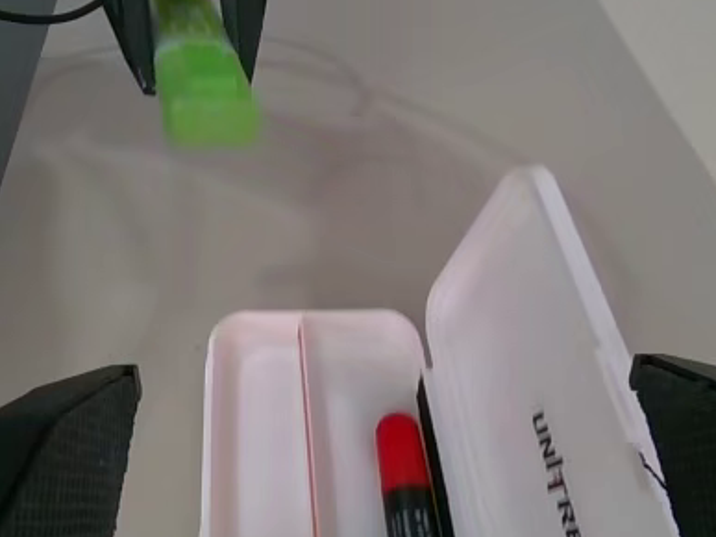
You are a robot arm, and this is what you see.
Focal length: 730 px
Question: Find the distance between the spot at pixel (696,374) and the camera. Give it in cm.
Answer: Depth: 9 cm.

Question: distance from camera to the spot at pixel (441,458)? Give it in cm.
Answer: 26 cm or so.

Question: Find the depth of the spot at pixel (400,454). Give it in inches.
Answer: Roughly 10 in.

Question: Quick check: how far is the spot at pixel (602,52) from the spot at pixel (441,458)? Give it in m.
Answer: Close to 0.33 m.

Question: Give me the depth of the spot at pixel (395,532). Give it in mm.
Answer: The camera is 238 mm from the spot at pixel (395,532).

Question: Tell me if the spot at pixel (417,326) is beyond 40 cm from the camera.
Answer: No.

